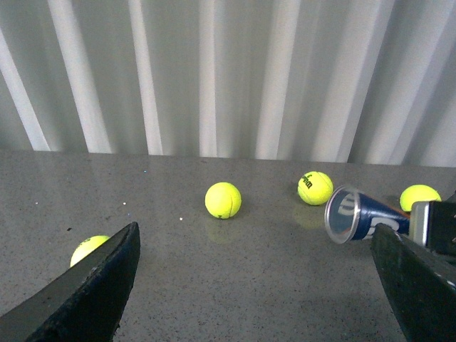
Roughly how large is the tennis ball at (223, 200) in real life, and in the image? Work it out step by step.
True span ≈ 6.5 cm
Opposite edges: (223, 182), (223, 218)
Apparent span = 218 - 182 = 36 px
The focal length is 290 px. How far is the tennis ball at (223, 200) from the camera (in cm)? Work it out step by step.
Depth = focal length * true span / apparent span = 290 * 6.5 / 36 = 52.4 cm
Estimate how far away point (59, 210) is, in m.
0.536
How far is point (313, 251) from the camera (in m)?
0.474
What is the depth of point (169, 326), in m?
0.353
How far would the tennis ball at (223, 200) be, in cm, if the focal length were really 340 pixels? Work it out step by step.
Depth = focal length * true span / apparent span = 340 * 6.5 / 36 = 61.4 cm
